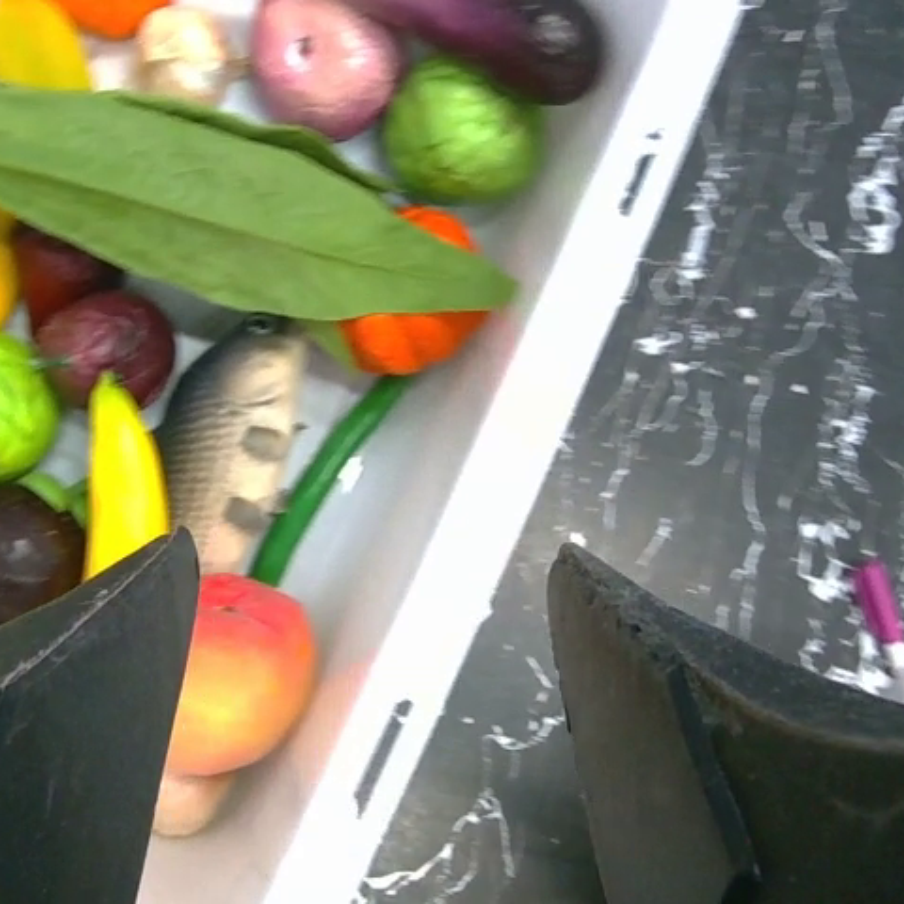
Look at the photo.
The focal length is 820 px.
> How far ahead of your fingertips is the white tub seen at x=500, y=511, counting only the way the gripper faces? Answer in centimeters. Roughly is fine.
7
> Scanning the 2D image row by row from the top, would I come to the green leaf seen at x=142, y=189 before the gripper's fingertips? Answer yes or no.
Yes.
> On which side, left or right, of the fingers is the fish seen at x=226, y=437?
left
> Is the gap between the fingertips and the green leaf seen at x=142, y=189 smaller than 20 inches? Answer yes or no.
Yes.
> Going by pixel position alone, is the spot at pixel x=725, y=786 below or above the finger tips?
Below.
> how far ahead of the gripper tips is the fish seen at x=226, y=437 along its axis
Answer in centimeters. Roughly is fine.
15
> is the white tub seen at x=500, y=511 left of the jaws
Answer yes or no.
No.
